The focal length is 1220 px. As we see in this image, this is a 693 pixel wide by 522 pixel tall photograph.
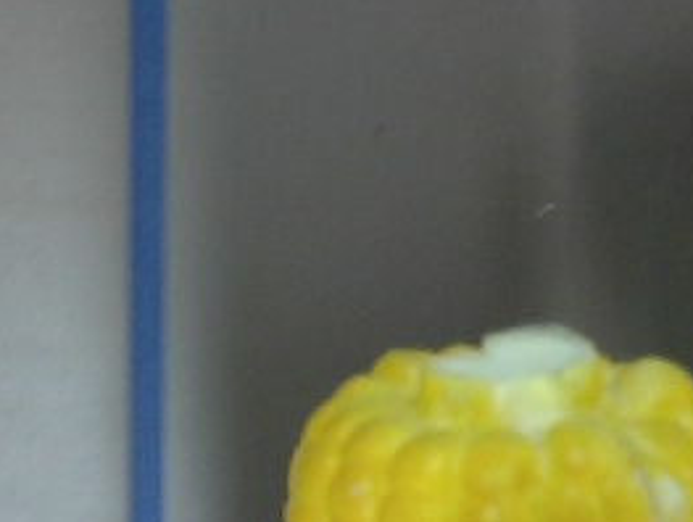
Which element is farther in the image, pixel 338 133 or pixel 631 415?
pixel 338 133

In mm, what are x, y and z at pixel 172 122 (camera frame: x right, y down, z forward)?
(-48, -38, 347)

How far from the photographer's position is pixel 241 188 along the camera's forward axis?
350 mm

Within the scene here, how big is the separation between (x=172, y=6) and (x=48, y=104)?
0.04 m

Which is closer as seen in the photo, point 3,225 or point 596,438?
point 596,438

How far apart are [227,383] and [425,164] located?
85 mm

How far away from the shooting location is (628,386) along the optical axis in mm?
141

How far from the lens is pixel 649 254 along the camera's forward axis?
1.154 feet

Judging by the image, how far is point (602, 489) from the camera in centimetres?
12.8

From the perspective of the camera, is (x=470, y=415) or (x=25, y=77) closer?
(x=470, y=415)

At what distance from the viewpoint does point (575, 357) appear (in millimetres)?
142

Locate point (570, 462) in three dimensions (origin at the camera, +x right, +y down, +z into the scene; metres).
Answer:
(0.024, 0.022, 0.130)

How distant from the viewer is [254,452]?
1.171ft

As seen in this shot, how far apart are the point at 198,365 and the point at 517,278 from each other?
0.314 feet

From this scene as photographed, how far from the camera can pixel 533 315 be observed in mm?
353

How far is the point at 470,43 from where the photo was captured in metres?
0.35

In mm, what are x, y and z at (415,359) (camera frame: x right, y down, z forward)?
(9, 12, 151)

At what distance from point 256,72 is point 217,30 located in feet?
0.05

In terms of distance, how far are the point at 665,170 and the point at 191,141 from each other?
13.6cm

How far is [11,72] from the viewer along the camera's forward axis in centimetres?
34.6

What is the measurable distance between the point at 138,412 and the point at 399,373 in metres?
0.22
